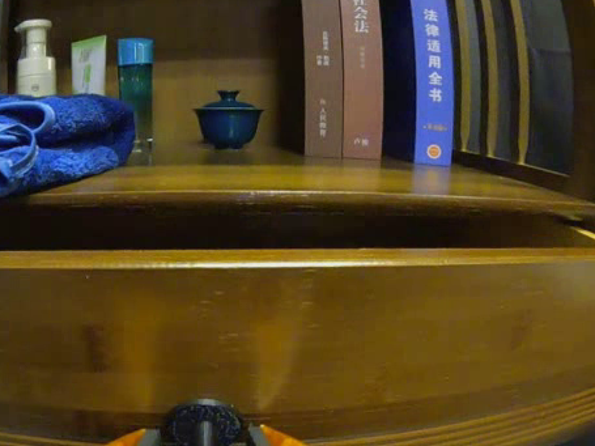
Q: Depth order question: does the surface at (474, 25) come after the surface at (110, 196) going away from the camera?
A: Yes
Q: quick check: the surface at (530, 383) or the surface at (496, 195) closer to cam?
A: The surface at (530, 383)
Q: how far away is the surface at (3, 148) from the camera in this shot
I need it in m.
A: 0.175 metres
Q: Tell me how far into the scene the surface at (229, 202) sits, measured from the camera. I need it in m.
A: 0.197 metres
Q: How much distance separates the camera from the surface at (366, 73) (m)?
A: 0.378 metres
